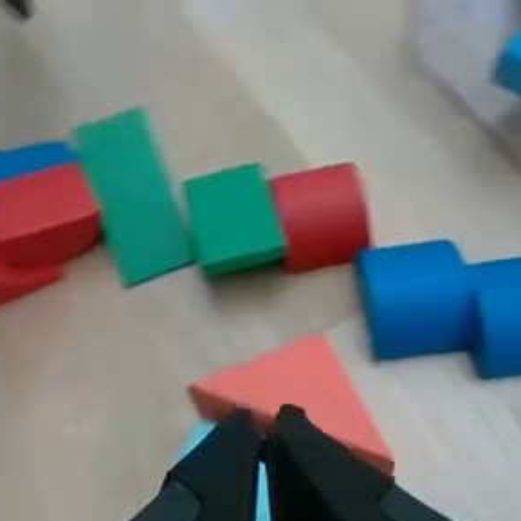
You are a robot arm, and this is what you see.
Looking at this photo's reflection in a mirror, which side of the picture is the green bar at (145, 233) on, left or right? right
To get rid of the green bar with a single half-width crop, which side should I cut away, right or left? left
